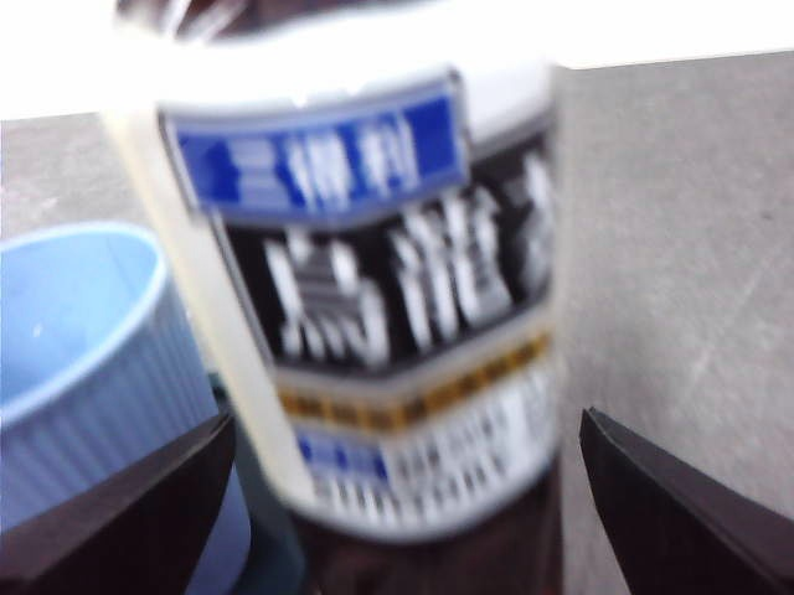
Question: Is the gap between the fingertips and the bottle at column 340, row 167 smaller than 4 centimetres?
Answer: No.

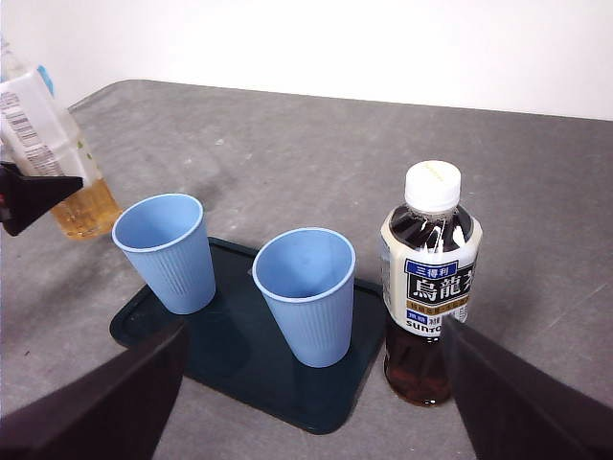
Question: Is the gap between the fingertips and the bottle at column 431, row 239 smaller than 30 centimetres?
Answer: Yes.

